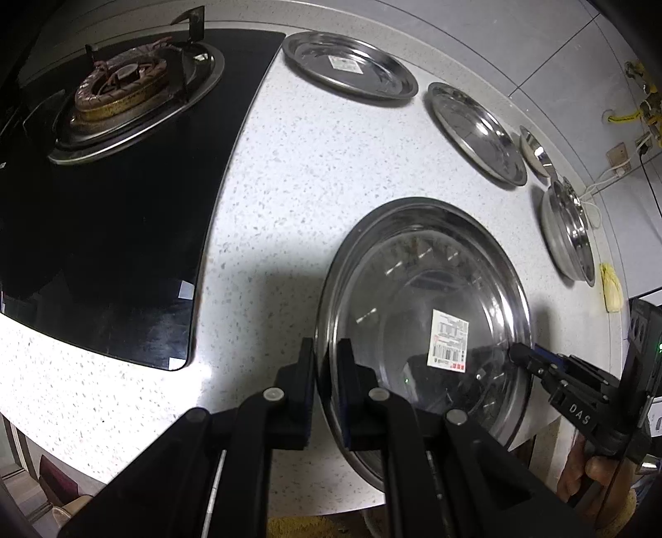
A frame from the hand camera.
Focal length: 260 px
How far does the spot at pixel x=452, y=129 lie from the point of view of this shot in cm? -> ~23.6cm
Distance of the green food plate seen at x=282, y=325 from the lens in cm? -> no green food plate visible
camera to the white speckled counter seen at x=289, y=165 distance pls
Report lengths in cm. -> ~17.3cm
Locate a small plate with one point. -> x=351, y=66
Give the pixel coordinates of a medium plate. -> x=475, y=128
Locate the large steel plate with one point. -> x=413, y=298
